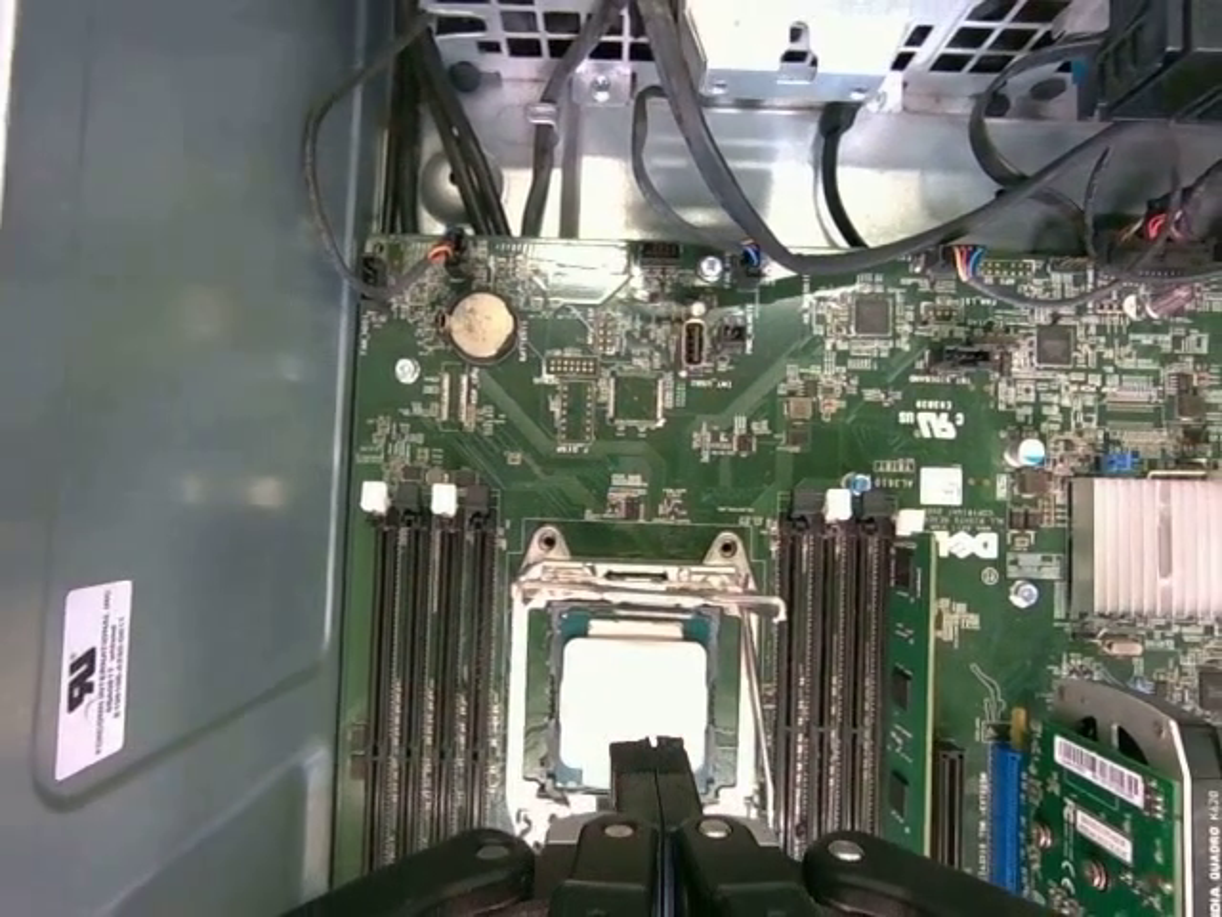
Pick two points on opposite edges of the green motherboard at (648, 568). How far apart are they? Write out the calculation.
Physical size ≈ 22.6 cm
Edge pixels: (347, 556), (1074, 586)
Apparent size = √((1074 − 347)² + (586 − 556)²) = 728 px
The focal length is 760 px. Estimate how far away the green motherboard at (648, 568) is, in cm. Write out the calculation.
Distance from the camera = focal length × physical size / apparent size = 760 × 22.6 / 728 = 23.6 cm
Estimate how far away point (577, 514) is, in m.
0.236
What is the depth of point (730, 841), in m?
0.105
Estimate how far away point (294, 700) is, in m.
0.206
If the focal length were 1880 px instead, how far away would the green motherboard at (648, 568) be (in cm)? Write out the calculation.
Distance from the camera = focal length × physical size / apparent size = 1880 × 22.6 / 728 = 58.4 cm
